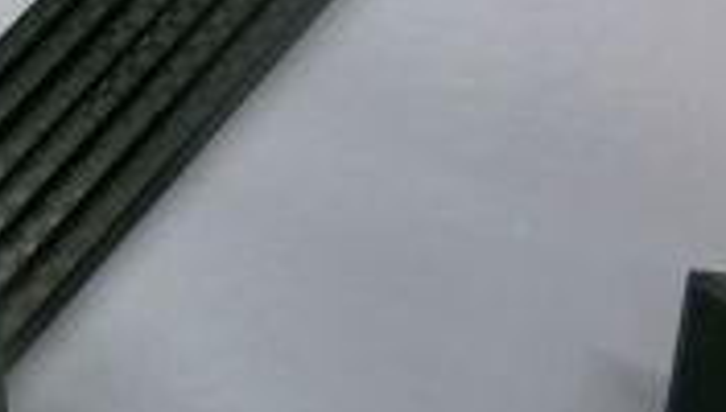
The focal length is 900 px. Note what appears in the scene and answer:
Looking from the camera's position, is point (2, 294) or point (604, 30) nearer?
point (2, 294)

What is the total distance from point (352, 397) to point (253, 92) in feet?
0.161

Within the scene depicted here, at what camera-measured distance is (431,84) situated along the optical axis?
0.137 metres

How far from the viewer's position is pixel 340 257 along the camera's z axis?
0.120m

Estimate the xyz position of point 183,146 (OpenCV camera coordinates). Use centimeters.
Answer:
(-2.5, -0.8, 12.4)

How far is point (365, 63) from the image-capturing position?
13.8cm

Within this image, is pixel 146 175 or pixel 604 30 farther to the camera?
pixel 604 30

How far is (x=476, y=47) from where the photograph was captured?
0.467 ft

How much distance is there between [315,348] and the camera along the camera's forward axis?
0.112m

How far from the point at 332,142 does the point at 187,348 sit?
37 millimetres

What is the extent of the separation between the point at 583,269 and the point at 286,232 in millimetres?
40

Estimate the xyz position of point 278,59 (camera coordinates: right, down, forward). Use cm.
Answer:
(-1.3, -2.2, 13.7)

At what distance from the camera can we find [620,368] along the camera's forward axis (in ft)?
0.378

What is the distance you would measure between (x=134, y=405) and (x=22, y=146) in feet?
0.134

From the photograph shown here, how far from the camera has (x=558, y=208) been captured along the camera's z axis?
12.8cm

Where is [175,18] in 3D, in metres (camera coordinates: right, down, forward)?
(-0.028, -0.028, 0.134)

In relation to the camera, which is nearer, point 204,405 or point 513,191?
point 204,405

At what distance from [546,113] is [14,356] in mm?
82

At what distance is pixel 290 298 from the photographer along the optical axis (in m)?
0.116

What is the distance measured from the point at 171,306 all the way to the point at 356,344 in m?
0.024

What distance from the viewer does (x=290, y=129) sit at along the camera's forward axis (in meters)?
0.130
